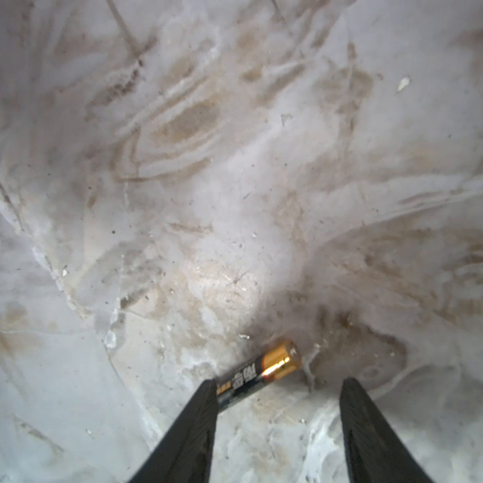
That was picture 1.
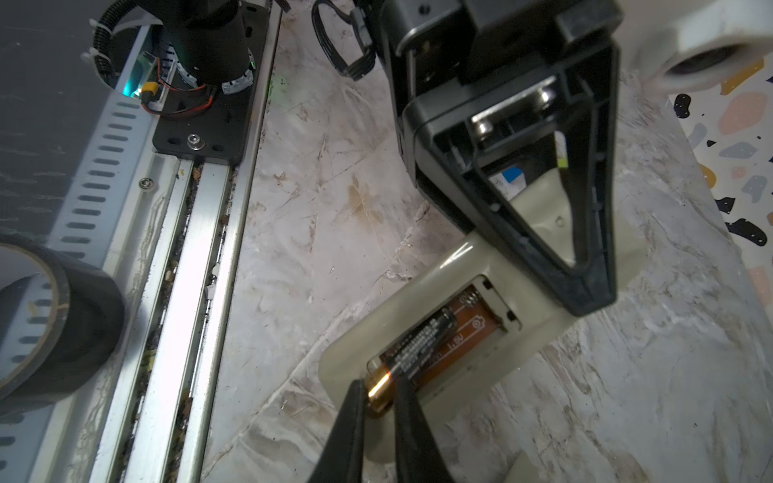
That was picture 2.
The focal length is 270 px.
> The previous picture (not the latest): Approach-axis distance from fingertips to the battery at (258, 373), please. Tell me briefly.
0.9 cm forward.
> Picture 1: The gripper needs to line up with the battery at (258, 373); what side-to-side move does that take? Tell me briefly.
I'd say 0.7 cm left.
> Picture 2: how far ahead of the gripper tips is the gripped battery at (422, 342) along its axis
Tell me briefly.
Looks like 1.4 cm.
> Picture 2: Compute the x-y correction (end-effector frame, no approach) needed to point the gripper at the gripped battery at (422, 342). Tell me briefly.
Slide 1.7 cm right and 0.8 cm up.
